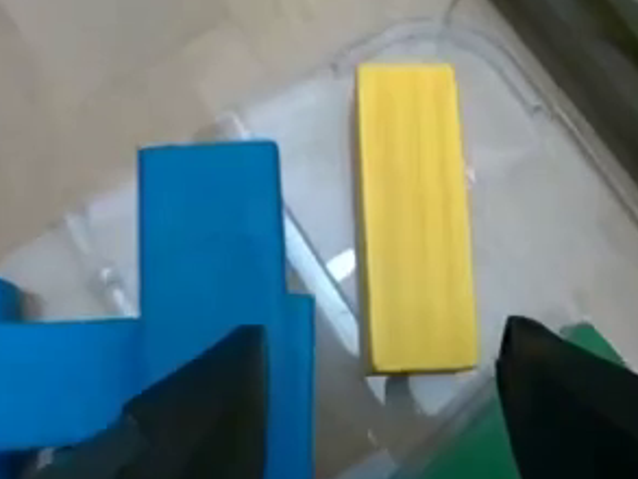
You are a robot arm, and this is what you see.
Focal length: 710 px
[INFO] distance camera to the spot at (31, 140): 18.3 cm
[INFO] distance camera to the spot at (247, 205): 14.9 cm
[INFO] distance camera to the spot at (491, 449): 14.0 cm
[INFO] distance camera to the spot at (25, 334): 14.0 cm
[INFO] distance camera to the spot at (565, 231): 18.4 cm
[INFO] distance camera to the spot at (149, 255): 14.5 cm
